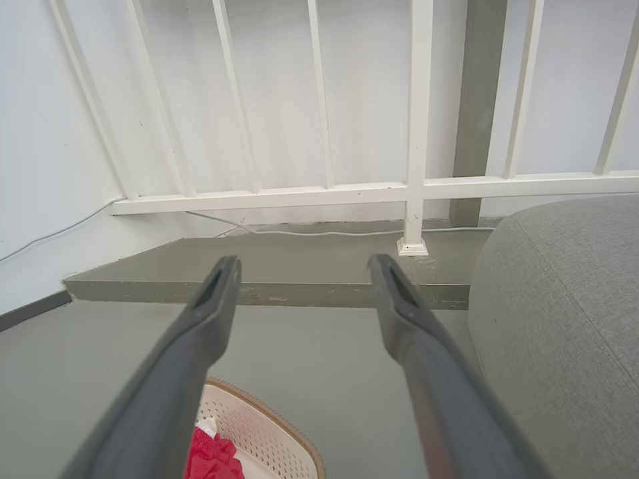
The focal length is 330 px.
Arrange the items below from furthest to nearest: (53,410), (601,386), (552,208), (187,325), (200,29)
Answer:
(200,29), (53,410), (552,208), (601,386), (187,325)

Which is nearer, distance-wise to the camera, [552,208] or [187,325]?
[187,325]

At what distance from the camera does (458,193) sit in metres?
0.78

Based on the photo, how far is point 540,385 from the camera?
0.33m

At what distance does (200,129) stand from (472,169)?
2.706ft

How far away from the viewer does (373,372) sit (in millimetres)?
650

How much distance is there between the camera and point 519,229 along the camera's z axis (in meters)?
0.46

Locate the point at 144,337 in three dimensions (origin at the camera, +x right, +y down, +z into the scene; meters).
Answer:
(-0.441, 0.248, 0.787)

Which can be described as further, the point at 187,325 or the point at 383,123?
the point at 383,123

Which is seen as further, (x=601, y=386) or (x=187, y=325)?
(x=601, y=386)

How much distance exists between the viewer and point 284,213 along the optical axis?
113.7 cm

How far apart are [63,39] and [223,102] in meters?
0.42

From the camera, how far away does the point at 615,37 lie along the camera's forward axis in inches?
27.93

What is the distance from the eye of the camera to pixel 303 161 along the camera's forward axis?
1051mm

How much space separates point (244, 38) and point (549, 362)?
99.0 cm

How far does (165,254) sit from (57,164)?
1.247 feet

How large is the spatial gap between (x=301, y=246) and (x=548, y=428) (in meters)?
0.72

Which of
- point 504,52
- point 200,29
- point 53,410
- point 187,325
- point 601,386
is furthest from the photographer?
point 200,29

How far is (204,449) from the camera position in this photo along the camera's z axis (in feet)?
1.45

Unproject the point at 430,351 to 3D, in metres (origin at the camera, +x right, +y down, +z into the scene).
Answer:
(0.025, 0.025, 0.075)

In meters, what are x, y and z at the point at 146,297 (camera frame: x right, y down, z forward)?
(-0.497, 0.166, 0.898)

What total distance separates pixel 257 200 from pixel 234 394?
0.50m

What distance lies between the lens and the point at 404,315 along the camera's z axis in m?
0.08
